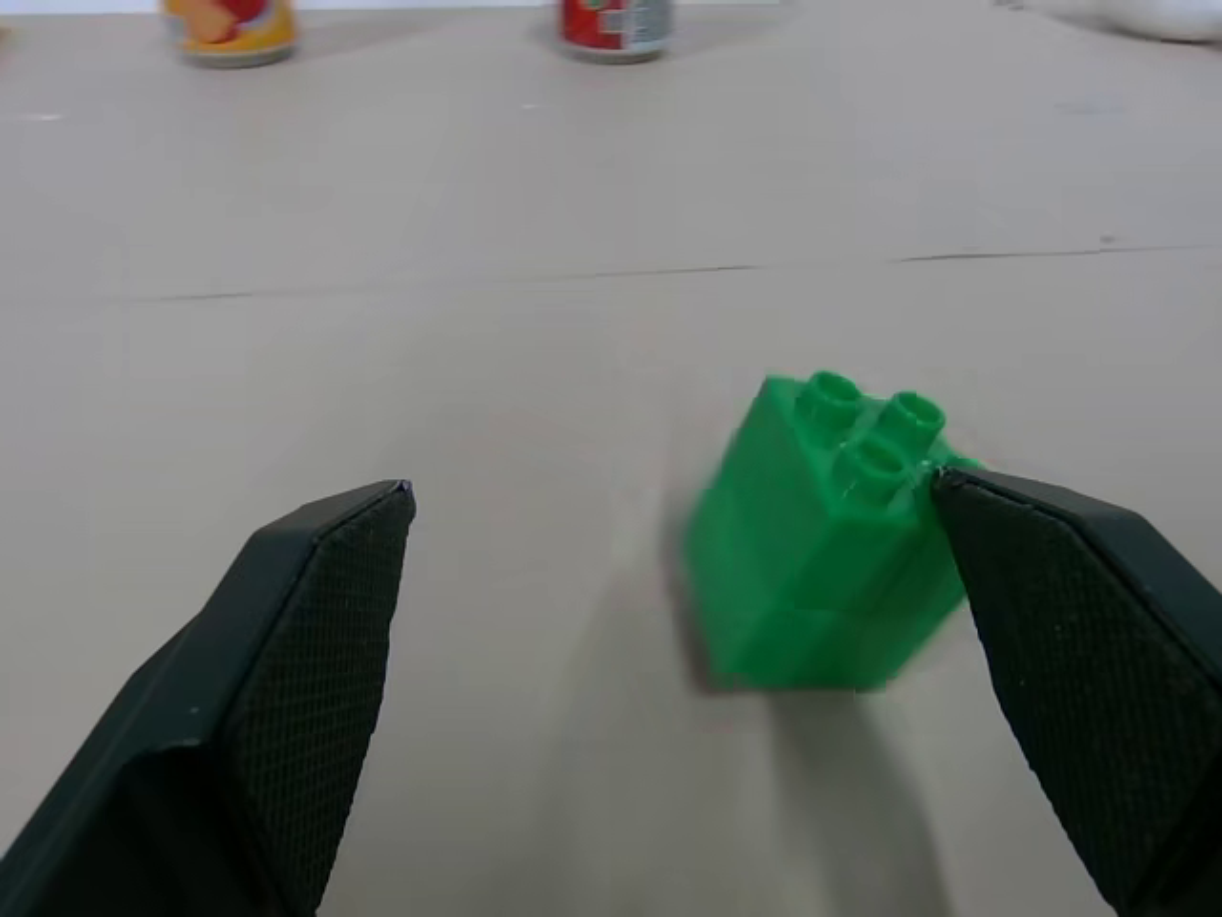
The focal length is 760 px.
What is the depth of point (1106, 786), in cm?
6.6
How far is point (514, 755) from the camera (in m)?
0.113
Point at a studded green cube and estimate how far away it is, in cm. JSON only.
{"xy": [821, 564], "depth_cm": 10.3}
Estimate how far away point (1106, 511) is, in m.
0.074
